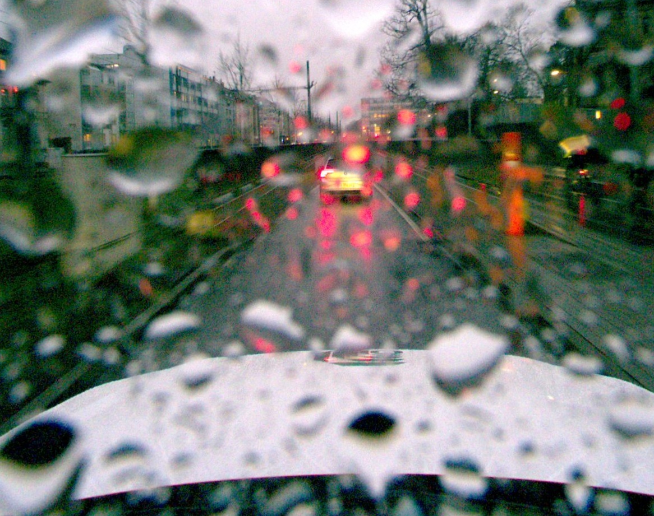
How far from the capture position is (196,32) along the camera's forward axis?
10.7 metres

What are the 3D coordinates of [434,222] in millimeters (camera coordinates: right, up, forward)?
(2158, 721, 10832)

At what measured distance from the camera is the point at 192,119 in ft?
197

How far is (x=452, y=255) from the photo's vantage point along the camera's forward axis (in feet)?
25.3

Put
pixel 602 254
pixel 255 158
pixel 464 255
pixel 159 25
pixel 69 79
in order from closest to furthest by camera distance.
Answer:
pixel 602 254, pixel 464 255, pixel 159 25, pixel 255 158, pixel 69 79

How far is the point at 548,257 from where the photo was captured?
6420 mm

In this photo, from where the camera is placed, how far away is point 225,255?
7520 millimetres

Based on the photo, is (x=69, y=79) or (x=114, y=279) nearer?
(x=114, y=279)

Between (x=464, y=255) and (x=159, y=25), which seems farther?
(x=159, y=25)

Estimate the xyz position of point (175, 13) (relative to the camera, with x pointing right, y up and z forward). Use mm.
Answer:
(-3022, 4764, 10218)

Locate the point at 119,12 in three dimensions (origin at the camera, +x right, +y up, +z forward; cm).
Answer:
(-404, 468, 1002)

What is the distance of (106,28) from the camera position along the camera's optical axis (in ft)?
33.3

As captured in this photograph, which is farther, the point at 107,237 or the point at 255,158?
the point at 255,158

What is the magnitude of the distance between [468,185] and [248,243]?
17.5 ft

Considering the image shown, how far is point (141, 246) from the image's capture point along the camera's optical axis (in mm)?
7583

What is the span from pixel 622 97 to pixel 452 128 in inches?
727

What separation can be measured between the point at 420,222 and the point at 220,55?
12444 mm

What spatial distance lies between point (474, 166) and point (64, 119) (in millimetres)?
74523

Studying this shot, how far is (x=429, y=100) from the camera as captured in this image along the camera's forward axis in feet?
212

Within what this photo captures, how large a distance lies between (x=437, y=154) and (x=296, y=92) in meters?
24.9

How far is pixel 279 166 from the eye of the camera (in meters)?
19.4

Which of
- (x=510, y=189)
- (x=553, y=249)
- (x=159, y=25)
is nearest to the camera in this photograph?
(x=553, y=249)

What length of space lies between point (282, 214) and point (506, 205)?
5798 mm
